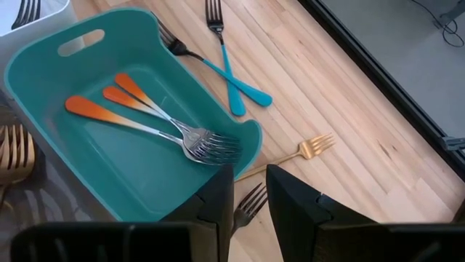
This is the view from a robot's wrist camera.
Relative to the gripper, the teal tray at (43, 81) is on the left.
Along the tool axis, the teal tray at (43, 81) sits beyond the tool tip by 13 cm.
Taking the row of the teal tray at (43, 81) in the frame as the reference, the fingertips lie below it.
